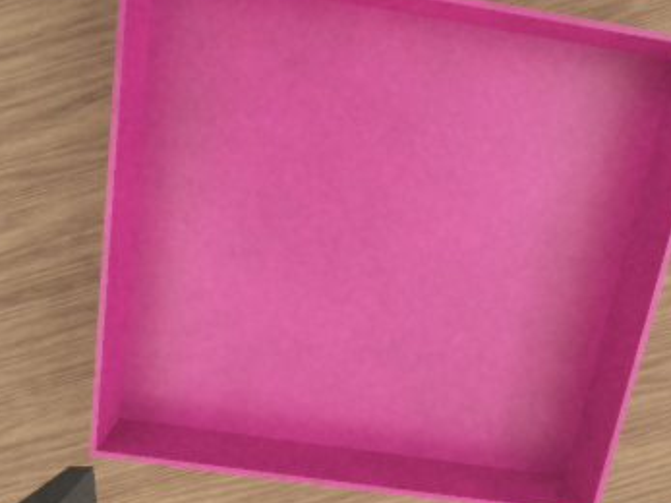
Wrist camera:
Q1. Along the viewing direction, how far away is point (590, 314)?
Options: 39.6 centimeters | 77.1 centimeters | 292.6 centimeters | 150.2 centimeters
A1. 39.6 centimeters

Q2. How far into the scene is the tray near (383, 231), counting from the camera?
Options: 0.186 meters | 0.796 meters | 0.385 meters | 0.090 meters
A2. 0.385 meters

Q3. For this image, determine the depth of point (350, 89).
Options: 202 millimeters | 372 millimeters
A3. 372 millimeters

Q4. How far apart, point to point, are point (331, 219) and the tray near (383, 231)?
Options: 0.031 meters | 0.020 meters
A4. 0.031 meters

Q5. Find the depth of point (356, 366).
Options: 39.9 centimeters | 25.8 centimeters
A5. 39.9 centimeters

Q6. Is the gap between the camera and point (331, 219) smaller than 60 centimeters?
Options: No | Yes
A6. Yes

